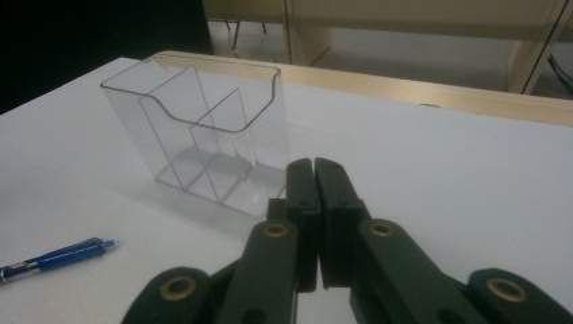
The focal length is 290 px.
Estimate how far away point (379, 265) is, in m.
0.059
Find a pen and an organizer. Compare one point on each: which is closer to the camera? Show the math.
Pen: at (92, 247), depth: about 22.1 cm
Organizer: at (199, 107), depth: about 26.8 cm
Compare the depths: 22.1 < 26.8
Closer to the camera: pen
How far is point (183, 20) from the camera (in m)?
1.218
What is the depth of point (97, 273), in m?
0.213
